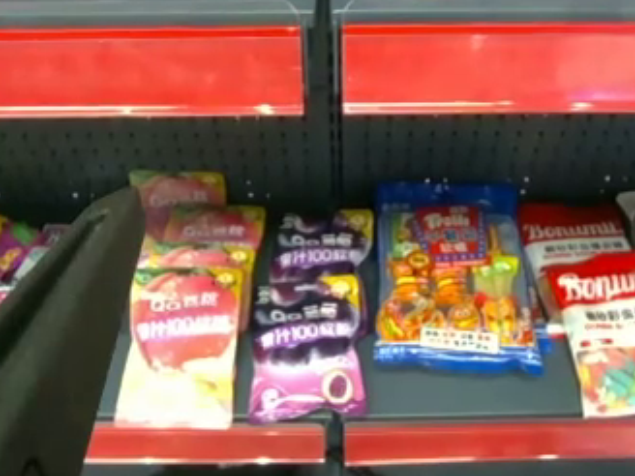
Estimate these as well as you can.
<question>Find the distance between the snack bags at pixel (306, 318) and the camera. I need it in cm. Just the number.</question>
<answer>65.1</answer>
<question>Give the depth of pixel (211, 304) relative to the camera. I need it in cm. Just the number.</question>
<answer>64.1</answer>
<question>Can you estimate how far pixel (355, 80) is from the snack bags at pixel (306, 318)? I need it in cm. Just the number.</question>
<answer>39.3</answer>
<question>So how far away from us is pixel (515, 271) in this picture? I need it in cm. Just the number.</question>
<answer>66.0</answer>
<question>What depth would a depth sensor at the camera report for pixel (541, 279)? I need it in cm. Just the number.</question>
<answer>65.6</answer>
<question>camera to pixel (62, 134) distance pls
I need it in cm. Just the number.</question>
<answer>72.2</answer>
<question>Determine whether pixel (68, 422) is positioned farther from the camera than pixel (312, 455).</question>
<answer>no</answer>
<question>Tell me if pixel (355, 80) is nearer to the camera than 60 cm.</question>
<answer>yes</answer>
